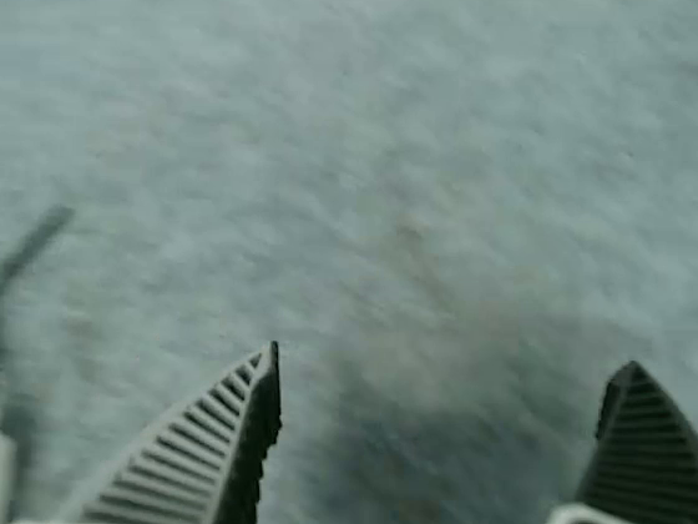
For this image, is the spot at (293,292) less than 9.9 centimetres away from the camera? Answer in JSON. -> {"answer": false}
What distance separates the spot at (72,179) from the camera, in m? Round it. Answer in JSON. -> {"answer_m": 0.26}
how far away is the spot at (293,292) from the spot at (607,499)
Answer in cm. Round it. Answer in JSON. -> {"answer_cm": 15}
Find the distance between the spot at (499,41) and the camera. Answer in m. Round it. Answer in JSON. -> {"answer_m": 0.31}
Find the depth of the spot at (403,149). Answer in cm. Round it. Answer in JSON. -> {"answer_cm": 27}
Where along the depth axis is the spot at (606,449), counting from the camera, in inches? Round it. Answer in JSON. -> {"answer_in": 4}
